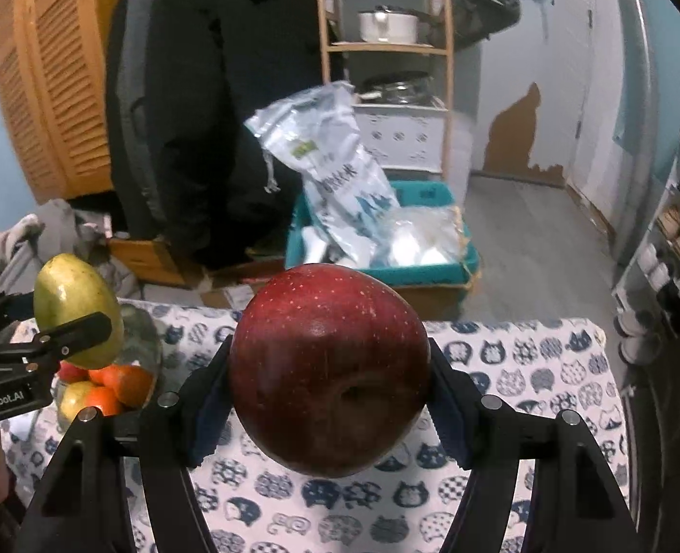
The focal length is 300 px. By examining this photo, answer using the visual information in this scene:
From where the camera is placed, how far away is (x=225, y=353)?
9.9 centimetres

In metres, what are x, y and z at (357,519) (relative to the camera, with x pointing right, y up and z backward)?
(0.021, -0.257, -0.236)

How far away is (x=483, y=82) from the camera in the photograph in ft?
3.62

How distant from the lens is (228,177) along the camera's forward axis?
611 mm

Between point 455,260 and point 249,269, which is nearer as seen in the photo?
point 455,260

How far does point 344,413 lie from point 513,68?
1.64m

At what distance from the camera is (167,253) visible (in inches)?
32.52

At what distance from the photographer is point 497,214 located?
1216mm

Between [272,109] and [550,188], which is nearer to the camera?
[272,109]

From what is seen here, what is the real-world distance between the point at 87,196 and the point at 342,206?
3.279 ft

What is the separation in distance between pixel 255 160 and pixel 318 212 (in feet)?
0.59

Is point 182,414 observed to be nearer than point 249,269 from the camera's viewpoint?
Yes

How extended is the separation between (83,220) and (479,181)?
6.034 feet

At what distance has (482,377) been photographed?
0.34 m

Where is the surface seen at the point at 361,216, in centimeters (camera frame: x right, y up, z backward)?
(3.9, 10.9, -53.6)

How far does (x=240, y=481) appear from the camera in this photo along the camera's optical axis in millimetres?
261

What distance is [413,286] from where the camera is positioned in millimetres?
525

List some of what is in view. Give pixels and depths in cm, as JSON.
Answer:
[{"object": "pear", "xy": [77, 311], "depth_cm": 12.0}, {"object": "wooden shelf", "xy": [386, 46], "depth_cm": 51.9}, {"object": "dark red apple", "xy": [330, 369], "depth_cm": 8.1}]
